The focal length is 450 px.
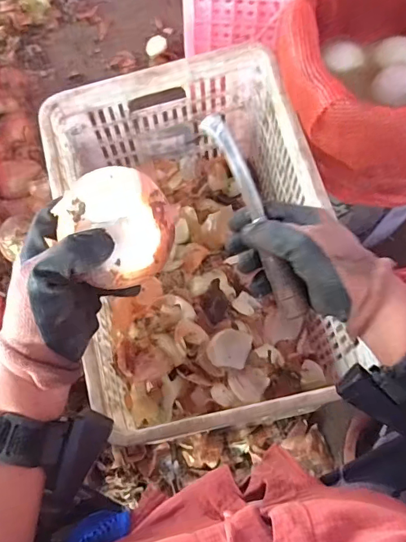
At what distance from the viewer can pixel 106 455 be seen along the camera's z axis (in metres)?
0.722

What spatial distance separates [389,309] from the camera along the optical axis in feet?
1.151

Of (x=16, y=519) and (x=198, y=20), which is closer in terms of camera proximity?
(x=16, y=519)

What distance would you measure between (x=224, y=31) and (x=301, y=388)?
63.1 centimetres

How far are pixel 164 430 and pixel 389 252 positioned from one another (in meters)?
0.661

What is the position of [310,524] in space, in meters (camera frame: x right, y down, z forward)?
(0.067, 0.158, 0.266)

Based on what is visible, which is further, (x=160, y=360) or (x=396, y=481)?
(x=160, y=360)

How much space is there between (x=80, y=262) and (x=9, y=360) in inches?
3.60

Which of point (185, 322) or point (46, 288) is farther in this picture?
point (185, 322)

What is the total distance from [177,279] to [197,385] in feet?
0.567

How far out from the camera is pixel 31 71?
3.447 feet

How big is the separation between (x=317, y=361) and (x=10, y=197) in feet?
2.029

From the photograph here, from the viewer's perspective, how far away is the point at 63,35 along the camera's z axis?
3.621ft

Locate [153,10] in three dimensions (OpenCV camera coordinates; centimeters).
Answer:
(-12.1, -59.9, 113.9)

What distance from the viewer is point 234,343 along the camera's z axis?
0.696 meters

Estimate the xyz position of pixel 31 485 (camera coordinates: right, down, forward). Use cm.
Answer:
(-13.3, 16.6, 31.9)

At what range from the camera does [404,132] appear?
0.577 meters

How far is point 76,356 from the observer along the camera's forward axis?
35.1 cm

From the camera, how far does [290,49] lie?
0.617m

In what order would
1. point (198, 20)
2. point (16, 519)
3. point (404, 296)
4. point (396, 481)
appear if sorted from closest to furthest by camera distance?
point (16, 519), point (404, 296), point (396, 481), point (198, 20)

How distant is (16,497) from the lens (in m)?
0.303

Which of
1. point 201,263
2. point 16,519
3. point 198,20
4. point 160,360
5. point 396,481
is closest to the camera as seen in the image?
point 16,519

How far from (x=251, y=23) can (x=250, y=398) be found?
0.633 meters
